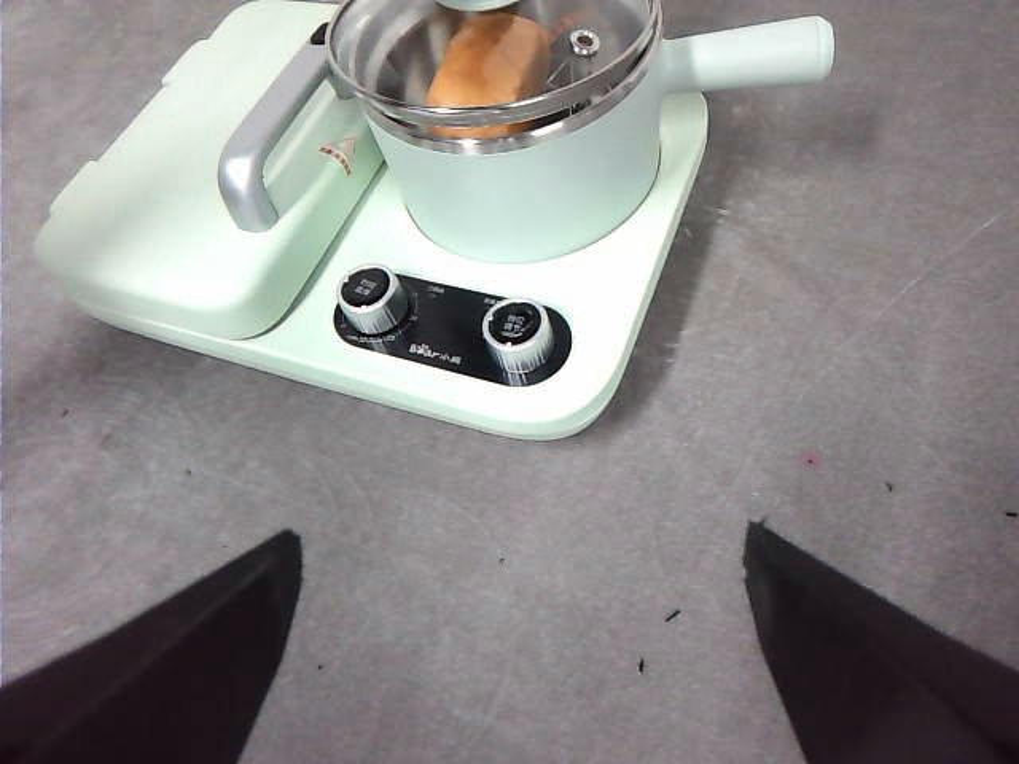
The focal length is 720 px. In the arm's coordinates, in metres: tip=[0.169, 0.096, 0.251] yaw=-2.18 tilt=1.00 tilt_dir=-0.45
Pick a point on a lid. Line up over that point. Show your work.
Lid: pixel (374, 48)
Spot straight below the gripper: (645, 752)
Offset right in the image ≈ -0.096 m
Offset up in the image ≈ 0.302 m
Image right, in the arm's axes = (cos(yaw), sin(yaw)) = (cos(-2.18), sin(-2.18)) = (-0.572, -0.820)
Image up, in the arm's axes = (-sin(yaw), cos(yaw)) = (0.820, -0.572)
Move = offset right × image right + offset up × image up = -0.096 × (-0.572, -0.820) + 0.302 × (0.820, -0.572) = (0.303, -0.094) m
Goal = tip + move = (0.169, 0.096) + (0.303, -0.094) = (0.472, 0.002) m
Length of the move = √(0.303² + (-0.094)²) = 0.317 m
Lined up to begin with (within 0.02 m)? 0.317 ≥ 0.02, so no
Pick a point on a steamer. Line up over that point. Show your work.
Steamer: pixel (534, 175)
Spot straight below the gripper: (645, 752)
Offset right in the image ≈ -0.021 m
Offset up in the image ≈ 0.228 m
Image right, in the arm's axes = (cos(yaw), sin(yaw)) = (cos(-2.18), sin(-2.18)) = (-0.572, -0.820)
Image up, in the arm's axes = (-sin(yaw), cos(yaw)) = (0.820, -0.572)
Move = offset right × image right + offset up × image up = -0.021 × (-0.572, -0.820) + 0.228 × (0.820, -0.572) = (0.199, -0.113) m
Goal = tip + move = (0.169, 0.096) + (0.199, -0.113) = (0.368, -0.017) m
Length of the move = √(0.199² + (-0.113)²) = 0.229 m
Lined up to begin with (within 0.02 m)? 0.229 ≥ 0.02, so no
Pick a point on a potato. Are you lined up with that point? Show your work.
Potato: pixel (486, 64)
Spot straight below the gripper: (645, 752)
Offset right in the image ≈ -0.039 m
Offset up in the image ≈ 0.281 m
Image right, in the arm's axes = (cos(yaw), sin(yaw)) = (cos(-2.18), sin(-2.18)) = (-0.572, -0.820)
Image up, in the arm's axes = (-sin(yaw), cos(yaw)) = (0.820, -0.572)
Move = offset right × image right + offset up × image up = -0.039 × (-0.572, -0.820) + 0.281 × (0.820, -0.572) = (0.253, -0.129) m
Goal = tip + move = (0.169, 0.096) + (0.253, -0.129) = (0.422, -0.033) m
Length of the move = √(0.253² + (-0.129)²) = 0.284 m
Lined up (within 0.02 m)? 0.284 ≥ 0.02, so no
